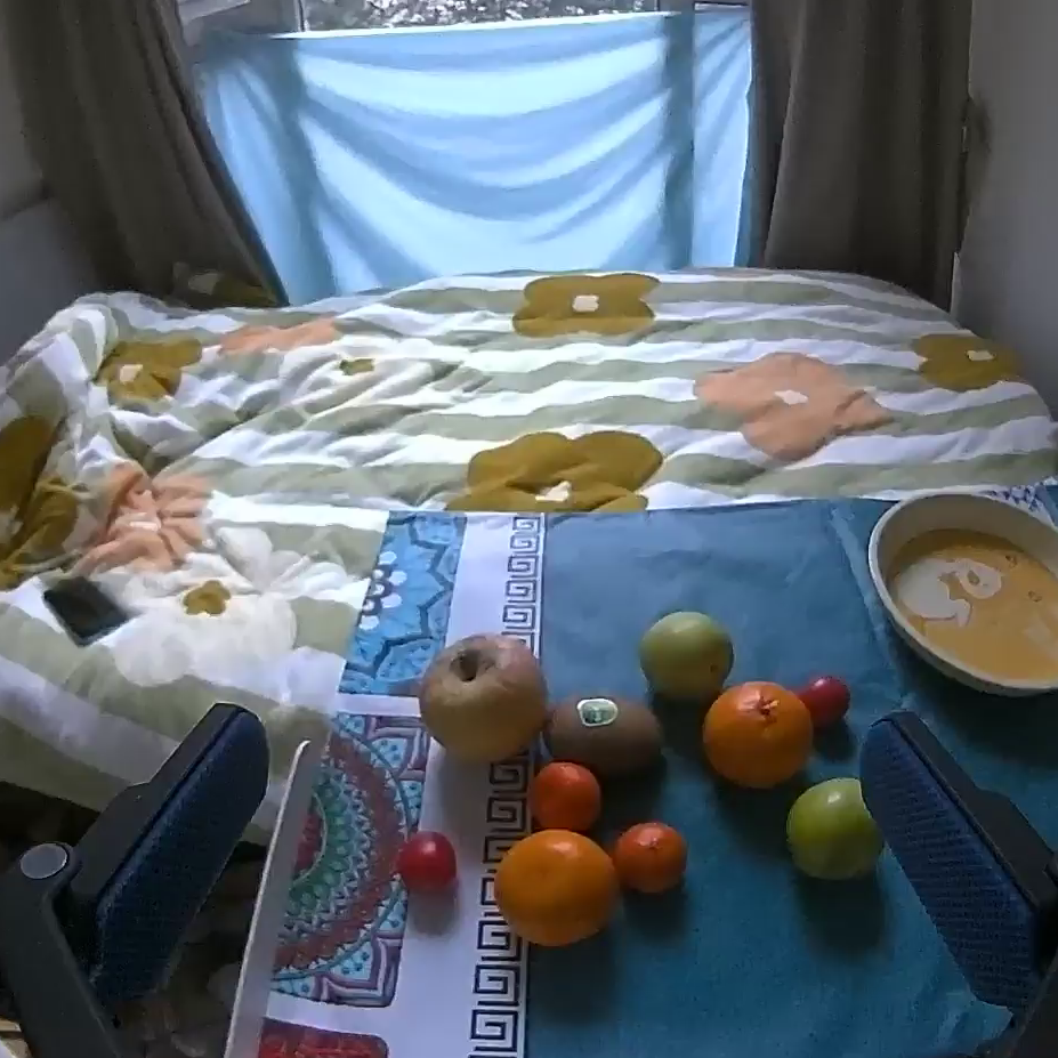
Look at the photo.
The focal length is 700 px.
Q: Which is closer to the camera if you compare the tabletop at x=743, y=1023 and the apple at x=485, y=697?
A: The tabletop
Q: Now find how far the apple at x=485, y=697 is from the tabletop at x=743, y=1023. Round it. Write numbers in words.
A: Twenty-one centimetres
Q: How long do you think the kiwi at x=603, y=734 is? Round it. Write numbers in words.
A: Six centimetres
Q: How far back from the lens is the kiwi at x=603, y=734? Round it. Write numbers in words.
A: Thirty-six centimetres
